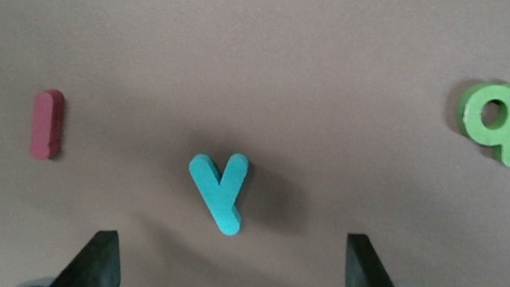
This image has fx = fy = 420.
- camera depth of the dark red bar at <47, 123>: 0.166m.
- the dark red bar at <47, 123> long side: 0.029m.
